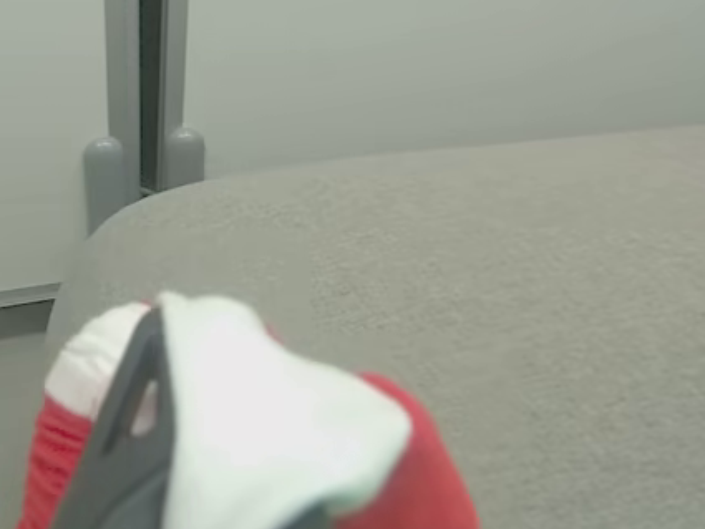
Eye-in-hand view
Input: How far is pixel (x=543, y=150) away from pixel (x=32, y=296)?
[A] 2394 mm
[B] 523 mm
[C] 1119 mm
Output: [B] 523 mm
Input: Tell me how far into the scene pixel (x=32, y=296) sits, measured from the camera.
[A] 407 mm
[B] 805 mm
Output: [B] 805 mm
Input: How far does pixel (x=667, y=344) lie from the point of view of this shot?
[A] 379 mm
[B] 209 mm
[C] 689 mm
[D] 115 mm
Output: [A] 379 mm
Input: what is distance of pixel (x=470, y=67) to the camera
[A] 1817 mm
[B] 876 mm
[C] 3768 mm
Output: [B] 876 mm
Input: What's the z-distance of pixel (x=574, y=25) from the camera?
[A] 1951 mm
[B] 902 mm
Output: [B] 902 mm
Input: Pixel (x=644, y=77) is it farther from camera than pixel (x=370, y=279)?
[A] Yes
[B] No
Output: [A] Yes
